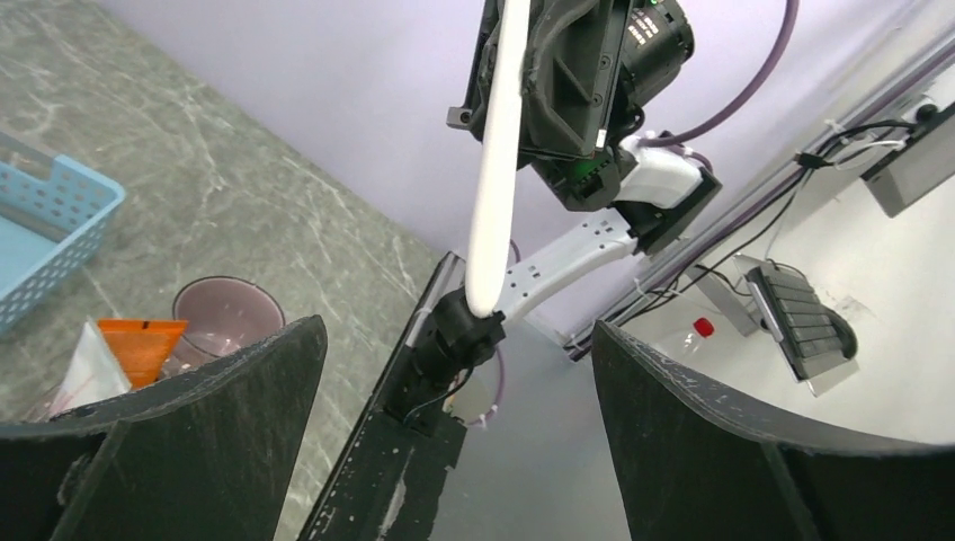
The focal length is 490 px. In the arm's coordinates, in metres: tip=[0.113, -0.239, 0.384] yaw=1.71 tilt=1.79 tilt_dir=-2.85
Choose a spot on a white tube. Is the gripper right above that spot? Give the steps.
White tube: pixel (489, 247)
Spot straight below the gripper: below the image
Offset right in the image ≈ 0.006 m
Offset up in the image ≈ 0.040 m
Image right, in the arm's axes = (cos(yaw), sin(yaw)) = (cos(1.71), sin(1.71)) = (-0.139, 0.990)
Image up, in the arm's axes = (-sin(yaw), cos(yaw)) = (-0.990, -0.139)
Move = offset right · image right + offset up · image up = 0.006 · (-0.139, 0.990) + 0.040 · (-0.990, -0.139) = (-0.040, 0.000) m
New position = tip + move = (0.113, -0.239) + (-0.040, 0.000) = (0.073, -0.239) m
Length of the move = √((-0.040)² + 0.000²) = 0.040 m
Lined up (within 0.02 m)? 0.040 ≥ 0.02, so no
